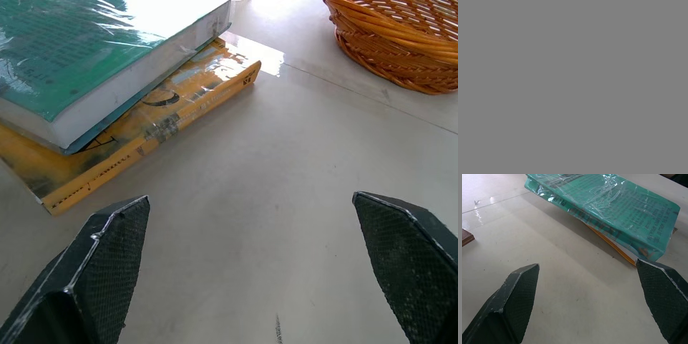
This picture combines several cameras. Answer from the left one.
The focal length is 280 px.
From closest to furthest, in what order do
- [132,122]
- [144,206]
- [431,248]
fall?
[431,248]
[144,206]
[132,122]

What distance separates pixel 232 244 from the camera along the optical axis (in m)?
0.170

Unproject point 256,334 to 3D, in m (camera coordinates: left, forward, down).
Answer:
(-0.016, 0.140, 0.081)

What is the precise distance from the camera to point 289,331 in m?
0.142

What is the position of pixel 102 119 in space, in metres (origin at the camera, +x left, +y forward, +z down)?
(0.079, 0.182, -0.034)

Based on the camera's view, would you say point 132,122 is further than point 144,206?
Yes

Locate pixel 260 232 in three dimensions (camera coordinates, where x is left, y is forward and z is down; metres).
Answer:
(-0.022, 0.178, 0.038)

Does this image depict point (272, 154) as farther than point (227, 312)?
Yes

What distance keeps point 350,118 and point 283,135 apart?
79 mm

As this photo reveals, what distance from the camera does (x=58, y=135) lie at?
15.3 cm

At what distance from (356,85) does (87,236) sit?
0.315 m

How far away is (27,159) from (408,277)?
192 mm

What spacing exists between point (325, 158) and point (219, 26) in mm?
159

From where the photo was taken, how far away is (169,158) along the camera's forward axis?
205 millimetres

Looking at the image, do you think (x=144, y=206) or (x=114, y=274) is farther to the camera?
(x=144, y=206)

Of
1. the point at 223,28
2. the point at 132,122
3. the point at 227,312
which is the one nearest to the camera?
the point at 227,312

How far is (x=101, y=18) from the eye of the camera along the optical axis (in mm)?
211

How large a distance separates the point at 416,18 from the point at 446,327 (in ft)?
1.458

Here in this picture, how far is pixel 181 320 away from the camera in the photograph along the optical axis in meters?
0.138

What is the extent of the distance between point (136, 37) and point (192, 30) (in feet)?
0.168

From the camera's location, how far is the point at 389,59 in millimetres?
301

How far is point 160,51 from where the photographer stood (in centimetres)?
20.3

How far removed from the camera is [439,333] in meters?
0.063
